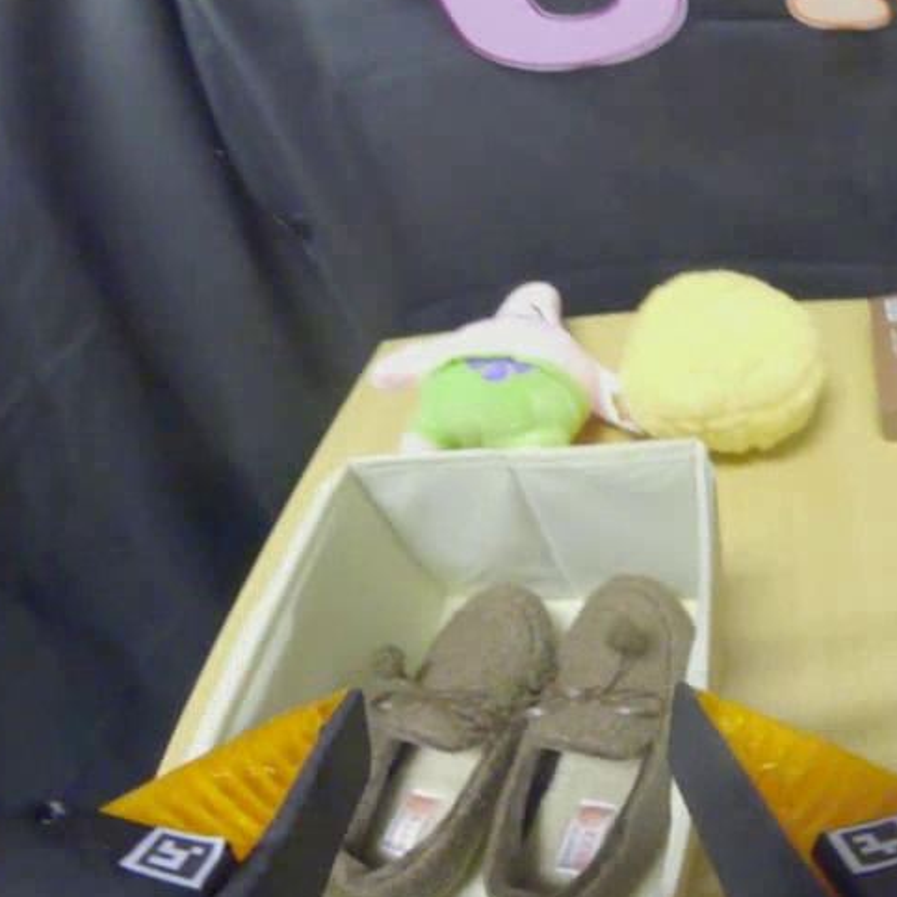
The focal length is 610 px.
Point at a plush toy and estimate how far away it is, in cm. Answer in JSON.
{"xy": [515, 385], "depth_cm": 46.0}
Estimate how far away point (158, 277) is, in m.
0.63
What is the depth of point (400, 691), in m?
0.32
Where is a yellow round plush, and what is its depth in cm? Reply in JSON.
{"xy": [721, 379], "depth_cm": 41.4}
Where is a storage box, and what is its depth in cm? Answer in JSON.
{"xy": [431, 524], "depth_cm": 36.1}
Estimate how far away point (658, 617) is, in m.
0.32
